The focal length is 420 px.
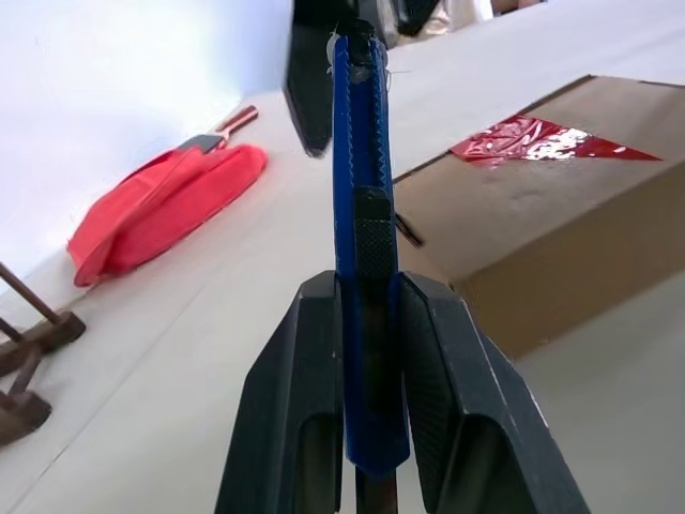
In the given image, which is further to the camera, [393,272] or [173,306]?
[173,306]

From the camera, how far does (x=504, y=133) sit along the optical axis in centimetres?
21.0

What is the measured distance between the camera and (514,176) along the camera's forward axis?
6.96 inches

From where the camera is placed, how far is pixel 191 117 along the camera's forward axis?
76.0 centimetres

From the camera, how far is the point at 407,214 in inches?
7.38

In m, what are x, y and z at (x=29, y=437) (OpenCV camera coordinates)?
(-0.213, 0.122, 0.283)

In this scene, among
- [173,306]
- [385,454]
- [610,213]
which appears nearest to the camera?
[385,454]

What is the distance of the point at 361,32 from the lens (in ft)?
0.395

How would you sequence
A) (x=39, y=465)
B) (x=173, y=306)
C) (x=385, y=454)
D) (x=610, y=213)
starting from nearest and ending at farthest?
(x=385, y=454) < (x=610, y=213) < (x=39, y=465) < (x=173, y=306)

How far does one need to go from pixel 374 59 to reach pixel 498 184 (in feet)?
0.282

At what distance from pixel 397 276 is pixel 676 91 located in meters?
0.171

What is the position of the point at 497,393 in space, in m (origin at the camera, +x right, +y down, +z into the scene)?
(0.023, 0.020, 0.061)

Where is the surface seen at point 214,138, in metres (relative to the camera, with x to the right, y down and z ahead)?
(-0.178, -0.168, 0.589)

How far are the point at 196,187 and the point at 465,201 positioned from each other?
0.343 m

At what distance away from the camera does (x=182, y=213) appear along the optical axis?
445 millimetres

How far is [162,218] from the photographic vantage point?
44.1cm

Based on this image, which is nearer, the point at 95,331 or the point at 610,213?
the point at 610,213

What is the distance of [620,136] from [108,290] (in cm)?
46.1

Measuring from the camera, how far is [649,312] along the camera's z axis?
0.159 m

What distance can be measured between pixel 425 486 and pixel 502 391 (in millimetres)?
23

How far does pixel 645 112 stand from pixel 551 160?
1.66 inches

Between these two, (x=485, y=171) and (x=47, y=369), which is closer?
(x=485, y=171)

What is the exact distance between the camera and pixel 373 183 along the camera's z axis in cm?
10.3
